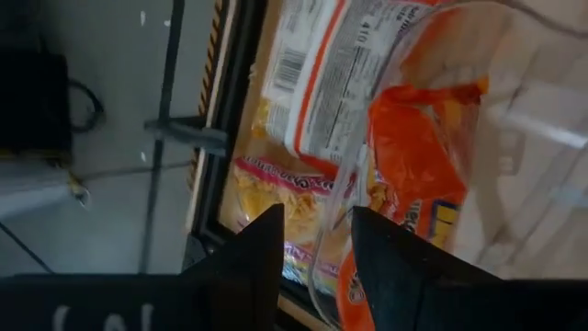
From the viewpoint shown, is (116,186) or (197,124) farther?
(116,186)

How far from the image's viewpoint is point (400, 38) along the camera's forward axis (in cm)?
18.8

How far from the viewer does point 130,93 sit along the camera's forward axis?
1.570 metres

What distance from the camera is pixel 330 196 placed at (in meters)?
0.220

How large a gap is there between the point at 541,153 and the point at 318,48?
163mm

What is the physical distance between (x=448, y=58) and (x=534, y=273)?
6.41 inches

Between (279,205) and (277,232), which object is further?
(279,205)

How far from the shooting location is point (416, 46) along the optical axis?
191 millimetres

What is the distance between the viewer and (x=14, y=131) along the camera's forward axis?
5.053 feet

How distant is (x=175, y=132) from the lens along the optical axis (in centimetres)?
28.6

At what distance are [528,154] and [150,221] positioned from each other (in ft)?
6.053

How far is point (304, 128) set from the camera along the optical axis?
0.735 ft

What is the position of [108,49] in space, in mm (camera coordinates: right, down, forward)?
(-1007, -642, 1583)

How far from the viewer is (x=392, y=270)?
0.074 metres

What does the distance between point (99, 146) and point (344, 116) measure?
1990mm

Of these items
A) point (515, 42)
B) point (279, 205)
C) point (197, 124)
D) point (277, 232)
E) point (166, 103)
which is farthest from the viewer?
point (166, 103)

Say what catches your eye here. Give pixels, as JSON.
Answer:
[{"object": "orange packet", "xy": [413, 156]}]

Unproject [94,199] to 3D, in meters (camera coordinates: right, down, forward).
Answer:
(-1.313, 0.198, 1.918)
